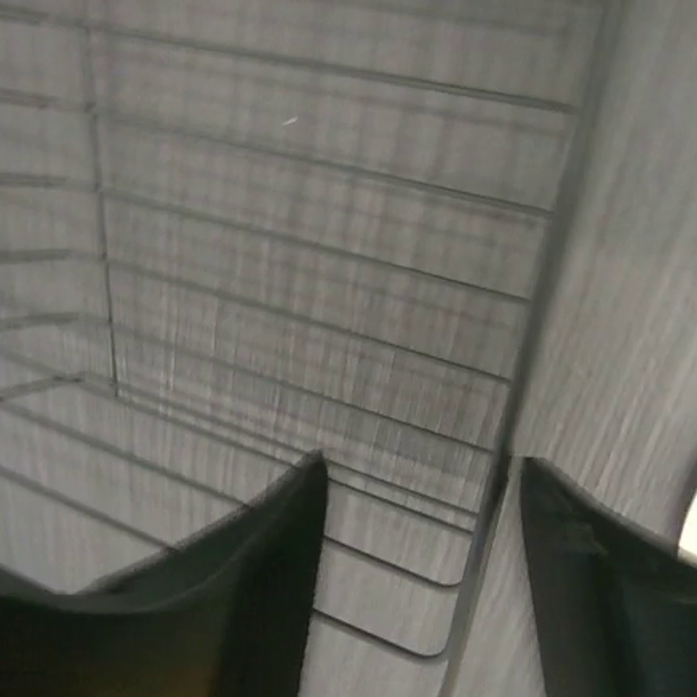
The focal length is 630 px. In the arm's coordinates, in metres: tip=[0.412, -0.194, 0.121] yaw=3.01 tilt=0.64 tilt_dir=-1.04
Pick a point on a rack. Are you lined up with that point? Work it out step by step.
Rack: at (473, 545)
Spot straight below the gripper: (544, 343)
Error right in the image ≈ -0.027 m
Error up in the image ≈ -0.102 m
Image right, in the arm's axes = (cos(yaw), sin(yaw)) = (cos(3.01), sin(3.01)) = (-0.991, 0.131)
Image up, in the arm's axes = (-sin(yaw), cos(yaw)) = (-0.131, -0.991)
Move = error right * image right + error up * image up = -0.027 * (-0.991, 0.131) + (-0.102) * (-0.131, -0.991) = (0.040, 0.098) m
Target = tip + move = (0.412, -0.194) + (0.040, 0.098) = (0.452, -0.096) m
Distance to move = sqrt(0.040^2 + 0.098^2) = 0.106 m
Lined up (within 0.02 m)? 0.106 >= 0.02, so no
